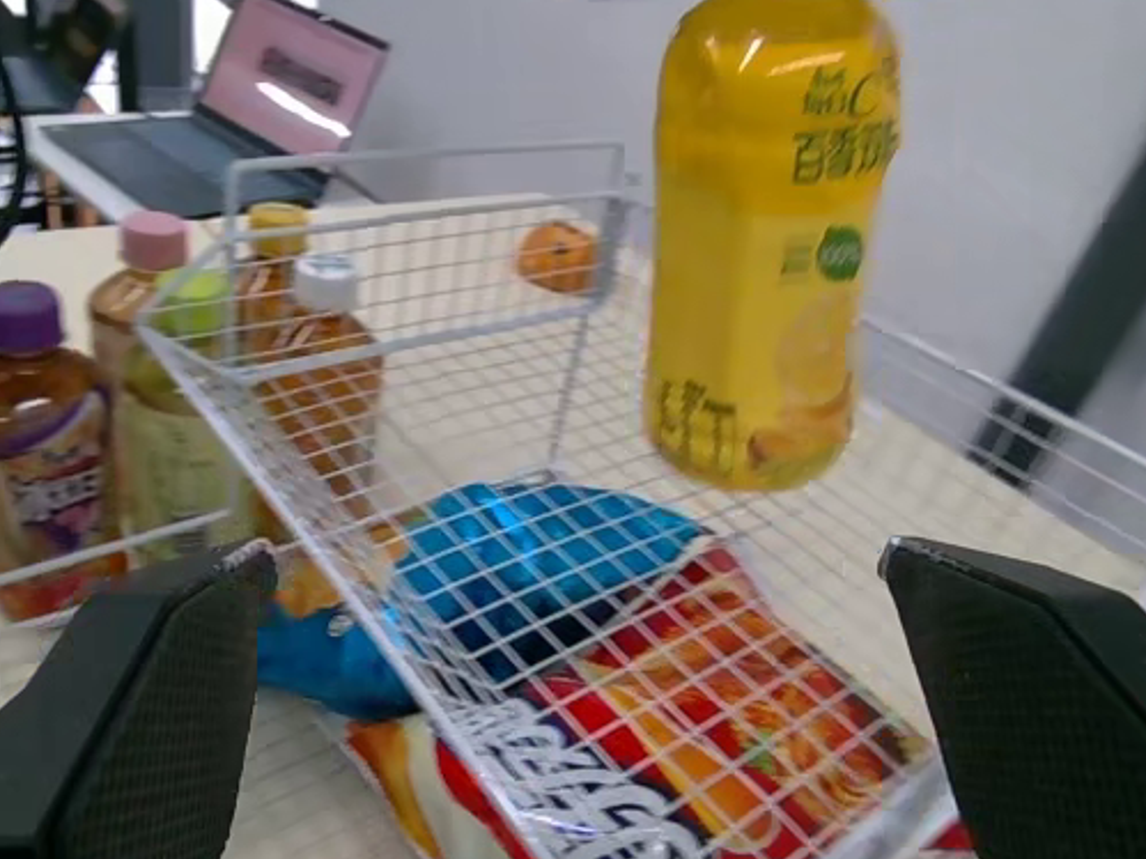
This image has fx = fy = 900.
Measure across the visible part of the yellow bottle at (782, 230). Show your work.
True size ≈ 5.6 cm
Edge pixels: (654, 225), (868, 235)
Size in the image = √((868 − 654)² + (235 − 225)²) = 214 px
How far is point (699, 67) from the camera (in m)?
0.22
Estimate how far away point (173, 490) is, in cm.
40.2
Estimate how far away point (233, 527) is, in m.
0.42
